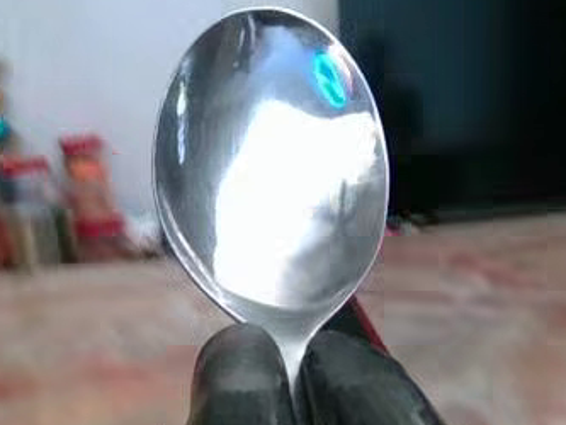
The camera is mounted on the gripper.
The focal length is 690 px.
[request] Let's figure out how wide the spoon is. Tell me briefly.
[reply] 46 mm, roughly.
